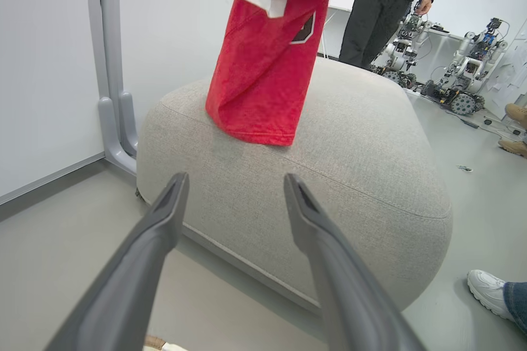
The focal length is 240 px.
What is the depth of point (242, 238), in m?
0.414
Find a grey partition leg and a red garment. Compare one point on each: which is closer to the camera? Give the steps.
Grey partition leg: at (111, 112), depth: about 63.5 cm
Red garment: at (263, 73), depth: about 33.5 cm
Comparison: 33.5 < 63.5
Closer: red garment
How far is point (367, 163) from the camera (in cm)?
34.5
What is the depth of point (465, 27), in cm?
245.0
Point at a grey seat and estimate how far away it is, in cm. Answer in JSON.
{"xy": [355, 161], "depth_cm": 34.7}
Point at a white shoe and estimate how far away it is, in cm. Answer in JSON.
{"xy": [487, 290], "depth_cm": 56.3}
